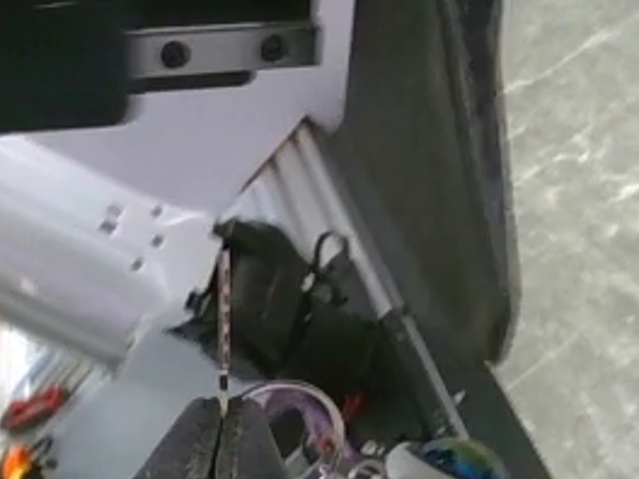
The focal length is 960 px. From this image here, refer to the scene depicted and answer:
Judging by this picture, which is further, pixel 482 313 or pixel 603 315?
pixel 603 315

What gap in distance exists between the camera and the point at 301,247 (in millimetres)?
790

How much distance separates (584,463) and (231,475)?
41.8cm

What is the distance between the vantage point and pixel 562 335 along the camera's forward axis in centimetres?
54.1

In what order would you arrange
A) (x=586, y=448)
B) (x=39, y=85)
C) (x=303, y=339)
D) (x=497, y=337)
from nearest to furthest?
(x=497, y=337), (x=39, y=85), (x=586, y=448), (x=303, y=339)

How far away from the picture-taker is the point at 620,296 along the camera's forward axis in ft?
1.717

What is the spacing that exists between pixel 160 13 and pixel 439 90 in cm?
6.8

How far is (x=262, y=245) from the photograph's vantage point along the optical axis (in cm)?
57.6

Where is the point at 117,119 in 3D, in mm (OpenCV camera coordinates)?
(-40, -23, 185)

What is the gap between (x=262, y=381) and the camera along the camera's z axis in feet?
1.973

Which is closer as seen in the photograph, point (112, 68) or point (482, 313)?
point (482, 313)

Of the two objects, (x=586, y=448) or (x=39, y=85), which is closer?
(x=39, y=85)

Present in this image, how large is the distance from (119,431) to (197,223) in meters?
0.378

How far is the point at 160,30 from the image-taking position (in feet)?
0.595

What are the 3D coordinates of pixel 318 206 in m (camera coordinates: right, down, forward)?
(-0.002, -0.026, 0.798)

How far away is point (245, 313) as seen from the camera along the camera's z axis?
1.848 ft

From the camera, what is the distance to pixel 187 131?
860 mm

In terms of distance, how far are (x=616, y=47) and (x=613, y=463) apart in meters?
0.279

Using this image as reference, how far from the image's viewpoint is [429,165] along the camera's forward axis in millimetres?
149

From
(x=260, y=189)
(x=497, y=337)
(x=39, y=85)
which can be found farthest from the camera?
(x=260, y=189)

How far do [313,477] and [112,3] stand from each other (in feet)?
1.639

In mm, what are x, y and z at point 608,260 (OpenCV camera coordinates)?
(161, 12, 543)

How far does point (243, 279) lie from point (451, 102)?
17.15 inches
